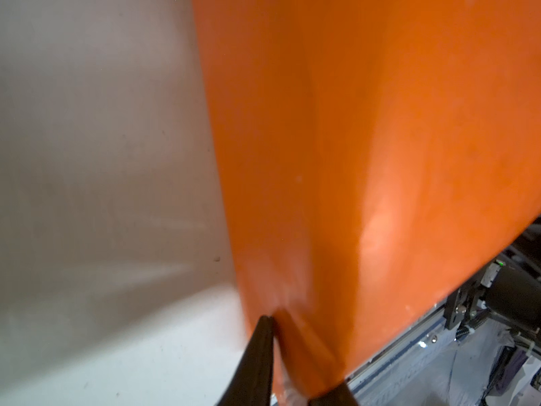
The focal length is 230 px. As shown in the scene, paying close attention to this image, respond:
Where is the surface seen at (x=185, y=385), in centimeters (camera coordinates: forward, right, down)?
(12.3, -4.4, 9.0)

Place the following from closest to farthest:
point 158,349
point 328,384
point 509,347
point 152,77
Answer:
point 328,384, point 152,77, point 158,349, point 509,347

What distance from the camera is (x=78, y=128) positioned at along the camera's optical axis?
0.248ft

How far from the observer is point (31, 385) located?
93mm

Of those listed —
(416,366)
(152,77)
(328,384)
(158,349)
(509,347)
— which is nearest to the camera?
(328,384)

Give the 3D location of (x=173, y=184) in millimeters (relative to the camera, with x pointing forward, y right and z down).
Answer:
(93, -38, -7)

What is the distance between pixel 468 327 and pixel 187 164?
18.45 inches

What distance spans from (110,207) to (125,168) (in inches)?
0.56

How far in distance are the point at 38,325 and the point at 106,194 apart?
0.166ft

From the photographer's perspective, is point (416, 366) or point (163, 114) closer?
point (163, 114)

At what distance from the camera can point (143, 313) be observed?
0.338ft

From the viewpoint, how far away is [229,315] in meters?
0.124

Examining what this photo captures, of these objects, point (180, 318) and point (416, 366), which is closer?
point (180, 318)

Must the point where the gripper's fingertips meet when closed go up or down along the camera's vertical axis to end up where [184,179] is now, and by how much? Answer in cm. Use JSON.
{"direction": "up", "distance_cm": 5.9}

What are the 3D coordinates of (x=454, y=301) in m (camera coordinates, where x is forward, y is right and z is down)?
(0.259, 0.228, 0.114)

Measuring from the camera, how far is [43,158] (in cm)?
7.4

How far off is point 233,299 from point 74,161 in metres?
0.087

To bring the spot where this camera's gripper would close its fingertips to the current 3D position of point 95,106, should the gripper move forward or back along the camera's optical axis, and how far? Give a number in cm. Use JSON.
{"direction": "back", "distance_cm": 1.8}

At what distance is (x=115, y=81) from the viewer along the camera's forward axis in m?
0.076

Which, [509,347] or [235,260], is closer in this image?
[235,260]

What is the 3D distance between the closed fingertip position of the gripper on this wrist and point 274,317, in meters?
0.011

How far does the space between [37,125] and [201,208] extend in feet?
0.175

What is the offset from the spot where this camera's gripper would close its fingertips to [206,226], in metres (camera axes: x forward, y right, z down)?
(0.011, -0.036, -0.041)

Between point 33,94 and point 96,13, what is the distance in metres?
0.028

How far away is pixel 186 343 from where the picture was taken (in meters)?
0.117

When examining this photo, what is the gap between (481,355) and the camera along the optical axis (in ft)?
1.475

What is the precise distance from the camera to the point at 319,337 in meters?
0.072
